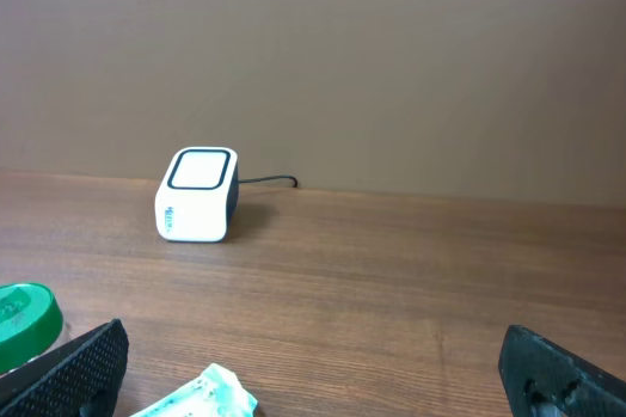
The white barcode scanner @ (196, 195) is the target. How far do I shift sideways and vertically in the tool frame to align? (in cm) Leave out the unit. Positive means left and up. (14.8, -12.2)
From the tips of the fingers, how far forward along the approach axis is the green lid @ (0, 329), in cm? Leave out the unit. 11.2
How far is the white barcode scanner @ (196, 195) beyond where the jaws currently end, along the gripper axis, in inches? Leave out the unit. 14.4
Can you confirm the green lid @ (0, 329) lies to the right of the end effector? no
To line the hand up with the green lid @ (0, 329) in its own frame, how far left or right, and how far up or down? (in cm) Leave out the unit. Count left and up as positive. (19.7, -10.2)
